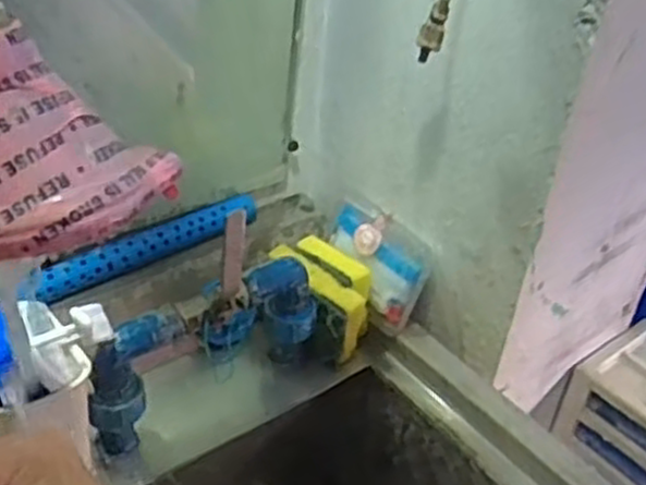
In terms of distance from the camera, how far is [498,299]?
68.2cm

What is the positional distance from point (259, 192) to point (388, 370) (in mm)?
214

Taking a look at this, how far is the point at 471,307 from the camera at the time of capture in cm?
71.6

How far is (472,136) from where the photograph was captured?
2.122ft

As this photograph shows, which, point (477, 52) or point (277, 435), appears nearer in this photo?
point (477, 52)

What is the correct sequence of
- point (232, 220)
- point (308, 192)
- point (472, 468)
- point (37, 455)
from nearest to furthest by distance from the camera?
point (37, 455)
point (232, 220)
point (472, 468)
point (308, 192)

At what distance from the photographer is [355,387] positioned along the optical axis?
0.770 meters

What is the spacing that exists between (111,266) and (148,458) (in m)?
0.159

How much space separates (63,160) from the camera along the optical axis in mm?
215

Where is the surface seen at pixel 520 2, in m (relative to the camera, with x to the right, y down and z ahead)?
(0.136, -0.165, 0.565)

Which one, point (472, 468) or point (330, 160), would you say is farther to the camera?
point (330, 160)

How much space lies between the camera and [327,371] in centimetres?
73.7

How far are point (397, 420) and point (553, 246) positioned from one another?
212 mm

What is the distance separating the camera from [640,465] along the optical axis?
2.753 feet

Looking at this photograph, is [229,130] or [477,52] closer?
[477,52]

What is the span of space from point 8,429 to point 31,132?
1.239ft

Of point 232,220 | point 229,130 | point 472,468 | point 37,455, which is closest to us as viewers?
point 37,455

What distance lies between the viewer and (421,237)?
0.730 m

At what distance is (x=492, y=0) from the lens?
583 millimetres

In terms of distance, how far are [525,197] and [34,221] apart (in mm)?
471

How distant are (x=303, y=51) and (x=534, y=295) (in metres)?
0.304

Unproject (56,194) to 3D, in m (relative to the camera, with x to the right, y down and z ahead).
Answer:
(-0.068, -0.012, 0.213)

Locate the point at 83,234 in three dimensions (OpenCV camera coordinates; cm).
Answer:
(-6.2, -0.2, 21.6)
